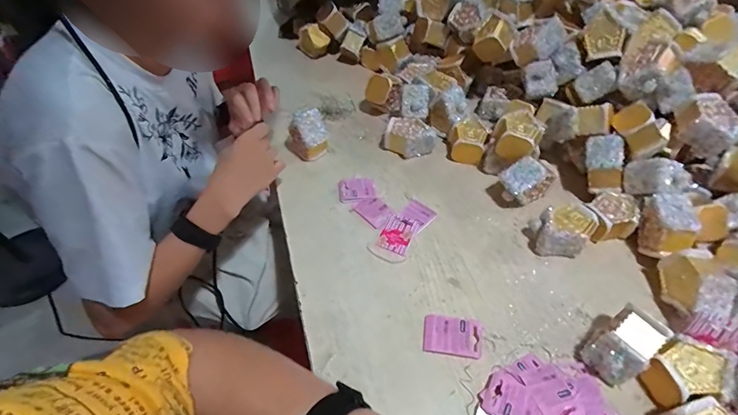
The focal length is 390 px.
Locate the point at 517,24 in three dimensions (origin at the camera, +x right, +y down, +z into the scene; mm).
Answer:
(264, -326, 693)

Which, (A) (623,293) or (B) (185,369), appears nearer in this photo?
(B) (185,369)

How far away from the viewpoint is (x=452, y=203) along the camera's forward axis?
2.011 feet

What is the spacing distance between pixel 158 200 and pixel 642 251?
26.25 inches

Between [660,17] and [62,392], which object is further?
[660,17]

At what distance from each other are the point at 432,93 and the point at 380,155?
0.502ft

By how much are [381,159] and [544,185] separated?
26.5 cm

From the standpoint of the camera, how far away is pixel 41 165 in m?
0.41

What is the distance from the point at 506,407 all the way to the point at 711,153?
46.9cm

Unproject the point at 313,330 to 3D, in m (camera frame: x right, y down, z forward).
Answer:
(-0.069, 0.153, 0.484)

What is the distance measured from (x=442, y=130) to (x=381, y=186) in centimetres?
16.9

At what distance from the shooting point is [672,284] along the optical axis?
0.49m

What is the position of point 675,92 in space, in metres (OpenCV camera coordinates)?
(0.453, -0.171, 0.576)

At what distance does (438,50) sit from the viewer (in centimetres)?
80.3

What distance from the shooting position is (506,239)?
56.8 cm

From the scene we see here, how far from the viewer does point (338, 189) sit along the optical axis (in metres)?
0.62

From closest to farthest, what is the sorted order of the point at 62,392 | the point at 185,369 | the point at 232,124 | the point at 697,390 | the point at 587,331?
the point at 62,392 → the point at 185,369 → the point at 697,390 → the point at 587,331 → the point at 232,124

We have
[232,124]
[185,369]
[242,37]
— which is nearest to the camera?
[185,369]

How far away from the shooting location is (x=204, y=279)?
666 mm

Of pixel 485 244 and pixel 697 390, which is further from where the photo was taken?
pixel 485 244

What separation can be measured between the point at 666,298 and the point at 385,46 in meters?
0.64

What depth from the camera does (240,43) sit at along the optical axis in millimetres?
565

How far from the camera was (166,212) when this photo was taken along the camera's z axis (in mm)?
541
